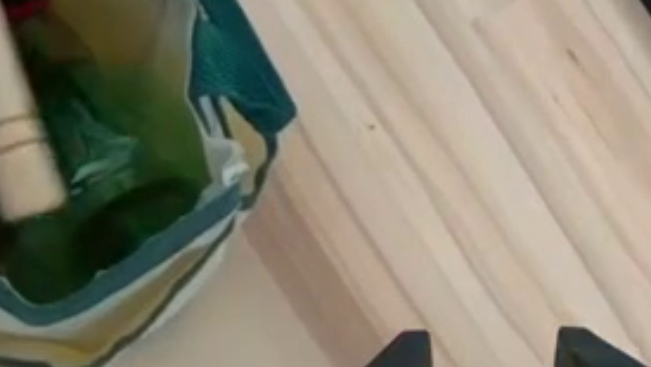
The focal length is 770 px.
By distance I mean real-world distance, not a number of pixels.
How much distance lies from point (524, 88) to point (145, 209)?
0.236 m

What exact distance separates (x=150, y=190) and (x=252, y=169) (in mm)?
47

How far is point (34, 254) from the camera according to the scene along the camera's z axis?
25.4 centimetres

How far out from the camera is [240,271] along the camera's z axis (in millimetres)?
365

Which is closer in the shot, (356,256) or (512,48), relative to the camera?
(356,256)

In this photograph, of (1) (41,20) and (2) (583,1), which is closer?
(1) (41,20)

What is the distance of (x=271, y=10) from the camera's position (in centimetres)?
40.5

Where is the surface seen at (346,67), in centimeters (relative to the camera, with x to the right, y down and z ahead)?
(1.2, -5.9, 40.3)

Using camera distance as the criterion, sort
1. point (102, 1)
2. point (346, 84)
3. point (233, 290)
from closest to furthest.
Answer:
point (102, 1) < point (233, 290) < point (346, 84)

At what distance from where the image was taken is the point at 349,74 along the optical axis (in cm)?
40.2

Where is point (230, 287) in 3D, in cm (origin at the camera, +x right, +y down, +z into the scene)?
(-4.2, 4.9, 36.2)

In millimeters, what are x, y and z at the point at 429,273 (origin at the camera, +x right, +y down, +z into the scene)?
(53, 45, 380)

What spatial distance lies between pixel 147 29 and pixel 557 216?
0.757 ft

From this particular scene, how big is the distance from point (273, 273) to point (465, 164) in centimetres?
11.5

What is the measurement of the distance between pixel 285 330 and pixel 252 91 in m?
0.156

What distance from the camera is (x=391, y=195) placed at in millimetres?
388

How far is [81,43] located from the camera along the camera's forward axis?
0.296m

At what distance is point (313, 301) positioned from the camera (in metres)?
0.366

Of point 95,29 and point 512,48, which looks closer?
point 95,29

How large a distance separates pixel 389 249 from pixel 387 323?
0.119ft

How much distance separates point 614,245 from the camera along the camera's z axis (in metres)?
0.401

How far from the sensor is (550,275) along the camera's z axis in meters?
0.390

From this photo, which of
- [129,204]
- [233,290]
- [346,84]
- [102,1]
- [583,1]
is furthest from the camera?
[583,1]
